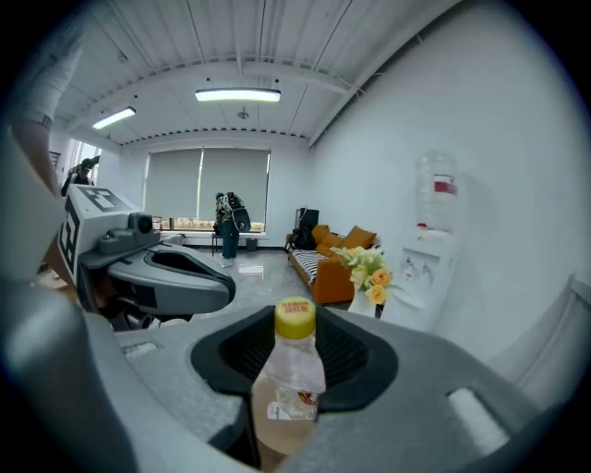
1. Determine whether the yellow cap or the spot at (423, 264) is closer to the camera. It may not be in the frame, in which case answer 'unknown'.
The yellow cap
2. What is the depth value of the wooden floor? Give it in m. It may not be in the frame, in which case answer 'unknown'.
unknown
